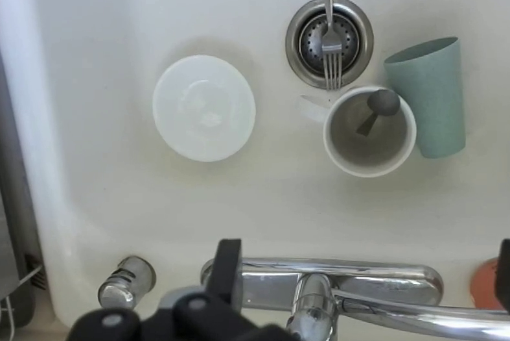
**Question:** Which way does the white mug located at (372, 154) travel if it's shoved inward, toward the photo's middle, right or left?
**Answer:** left

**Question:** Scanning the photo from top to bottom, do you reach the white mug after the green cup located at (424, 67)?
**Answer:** yes

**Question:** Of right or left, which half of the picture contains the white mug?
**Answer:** right

